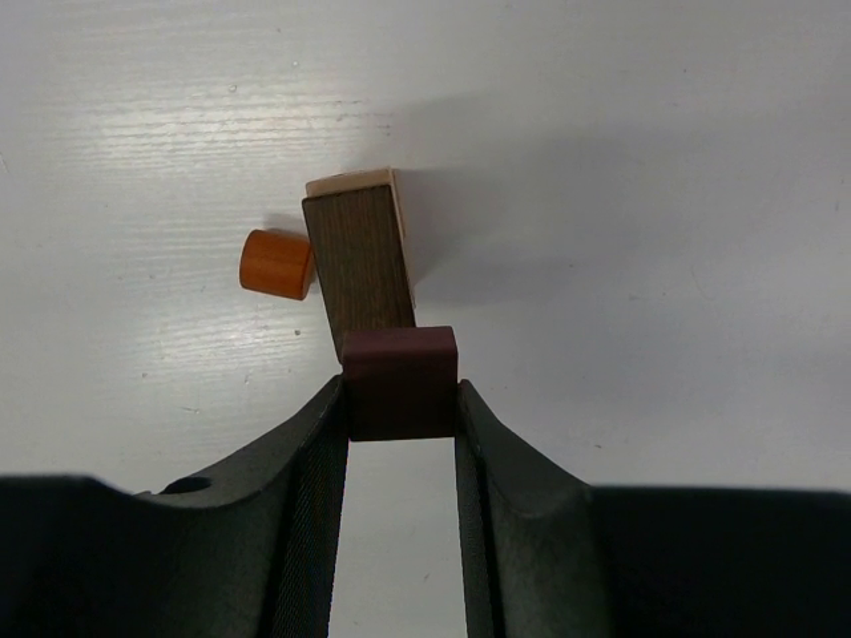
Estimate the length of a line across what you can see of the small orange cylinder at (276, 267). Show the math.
Real span ≈ 3.0 cm
Edge pixels: (271, 294), (284, 231)
Span in pixels = √((284 - 271)² + (294 - 231)²) = 64 px
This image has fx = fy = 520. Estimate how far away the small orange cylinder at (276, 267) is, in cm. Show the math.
Distance from the camera = focal length × real span / span in pixels = 520 × 3.0 / 64 = 24.4 cm
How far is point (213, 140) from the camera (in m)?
0.247
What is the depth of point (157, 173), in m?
0.251
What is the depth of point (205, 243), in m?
0.262
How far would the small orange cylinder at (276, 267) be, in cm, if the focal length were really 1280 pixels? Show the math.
Distance from the camera = focal length × real span / span in pixels = 1280 × 3.0 / 64 = 60.0 cm
